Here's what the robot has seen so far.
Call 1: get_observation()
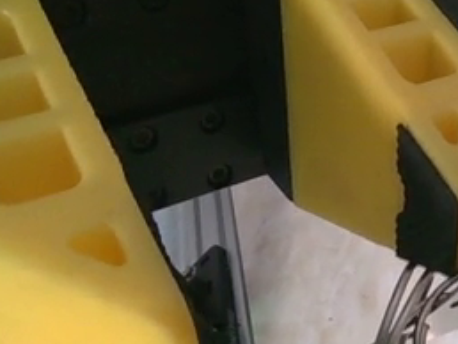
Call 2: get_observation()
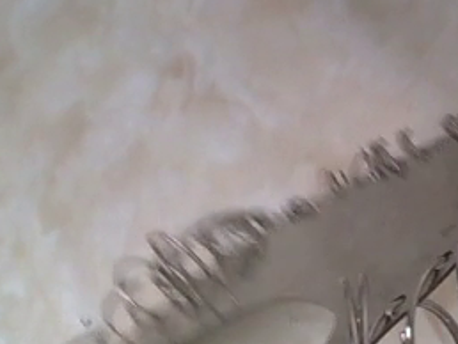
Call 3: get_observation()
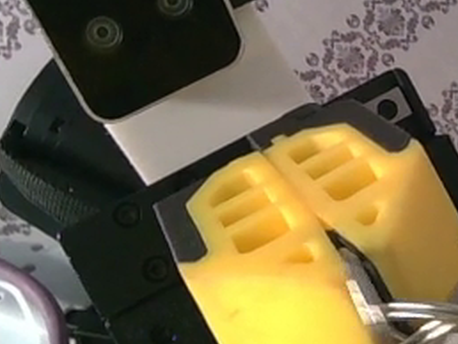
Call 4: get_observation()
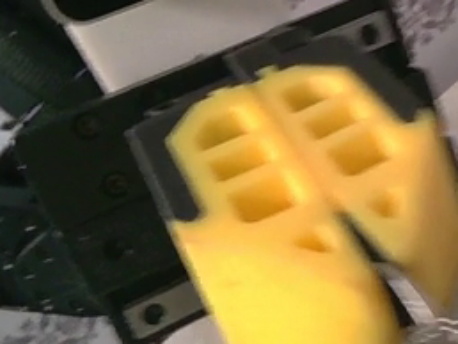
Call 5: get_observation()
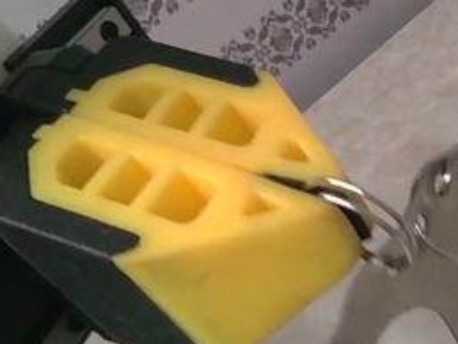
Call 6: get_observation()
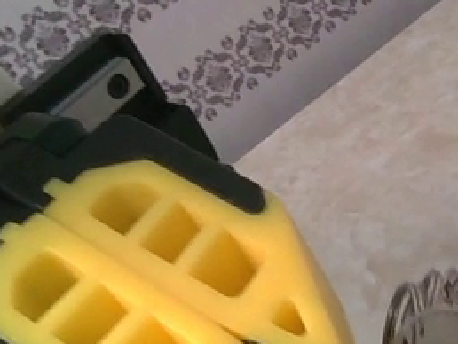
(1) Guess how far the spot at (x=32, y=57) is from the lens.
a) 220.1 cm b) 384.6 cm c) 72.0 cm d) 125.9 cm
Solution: c
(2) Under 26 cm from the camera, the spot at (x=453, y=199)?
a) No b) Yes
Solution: a
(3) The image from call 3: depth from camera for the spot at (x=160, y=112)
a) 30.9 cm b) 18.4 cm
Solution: b
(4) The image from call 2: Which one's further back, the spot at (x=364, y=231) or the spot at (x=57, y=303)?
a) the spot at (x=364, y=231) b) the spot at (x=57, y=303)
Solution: b
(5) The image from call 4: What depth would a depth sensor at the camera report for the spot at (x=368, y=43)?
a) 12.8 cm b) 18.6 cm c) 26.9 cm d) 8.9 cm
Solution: b
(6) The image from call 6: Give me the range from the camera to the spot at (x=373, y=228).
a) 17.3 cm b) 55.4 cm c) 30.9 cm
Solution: b
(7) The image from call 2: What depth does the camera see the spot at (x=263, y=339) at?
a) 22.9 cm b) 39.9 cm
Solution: a
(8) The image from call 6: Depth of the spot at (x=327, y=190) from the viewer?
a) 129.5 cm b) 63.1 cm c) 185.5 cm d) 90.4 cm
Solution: b
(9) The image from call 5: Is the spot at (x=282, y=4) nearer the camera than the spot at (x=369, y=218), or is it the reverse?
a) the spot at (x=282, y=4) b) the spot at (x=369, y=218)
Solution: b
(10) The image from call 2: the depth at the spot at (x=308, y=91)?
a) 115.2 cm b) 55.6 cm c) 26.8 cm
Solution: c
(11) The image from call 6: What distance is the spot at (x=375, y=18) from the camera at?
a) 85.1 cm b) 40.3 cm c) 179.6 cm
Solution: a
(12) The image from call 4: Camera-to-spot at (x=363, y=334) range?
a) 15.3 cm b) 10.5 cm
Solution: b
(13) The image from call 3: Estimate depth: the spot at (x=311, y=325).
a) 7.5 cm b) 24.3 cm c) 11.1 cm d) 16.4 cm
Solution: c
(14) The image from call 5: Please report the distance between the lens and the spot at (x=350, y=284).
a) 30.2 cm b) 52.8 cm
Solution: b
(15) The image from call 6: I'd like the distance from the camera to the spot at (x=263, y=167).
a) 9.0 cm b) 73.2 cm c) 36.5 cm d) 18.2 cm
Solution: b
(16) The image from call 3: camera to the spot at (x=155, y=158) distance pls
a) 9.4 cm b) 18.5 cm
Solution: b
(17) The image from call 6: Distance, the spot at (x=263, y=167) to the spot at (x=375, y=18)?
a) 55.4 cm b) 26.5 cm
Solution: b
